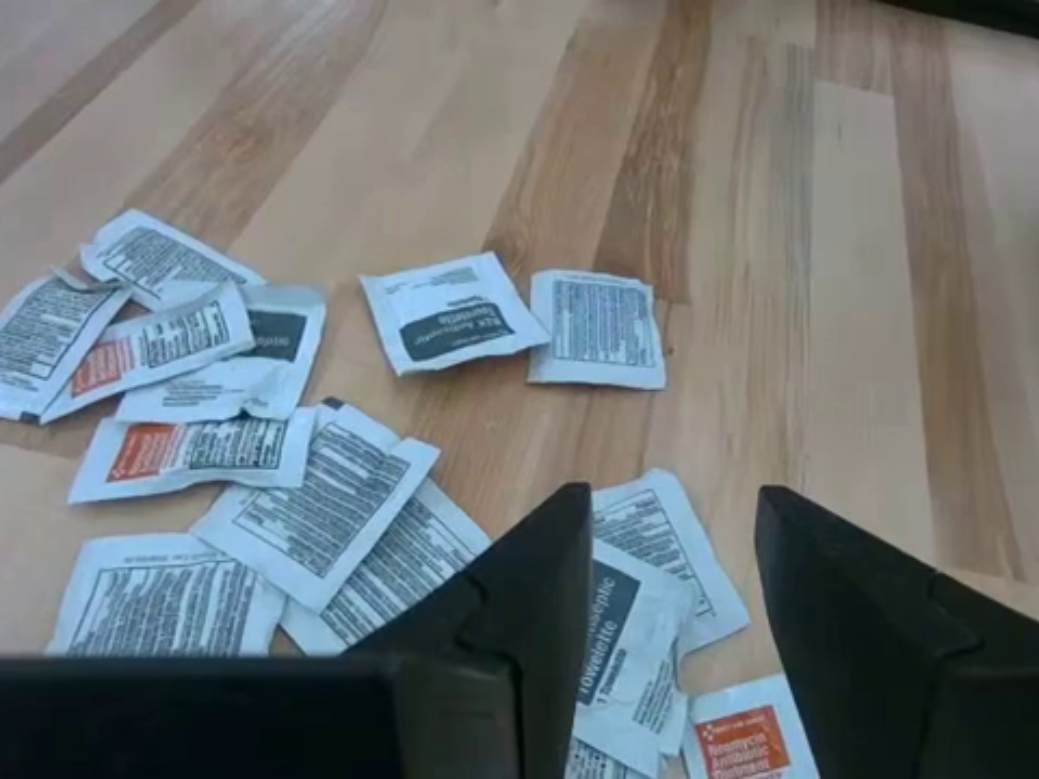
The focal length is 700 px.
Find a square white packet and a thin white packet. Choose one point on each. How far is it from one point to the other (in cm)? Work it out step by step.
Square white packet: at (139, 252), depth ≈ 24.5 cm
Thin white packet: at (148, 457), depth ≈ 20.1 cm
Offset in the image plane ≈ 7.6 cm
Depth offset = 24.5 - 20.1 = 4.4 cm
Total distance = sqrt(offset in the image plane^2 + depth offset^2) = sqrt(7.6^2 + 4.4^2) = 8.8 cm
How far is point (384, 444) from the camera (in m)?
0.22
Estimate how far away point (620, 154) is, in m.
0.32
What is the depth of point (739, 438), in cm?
24.0
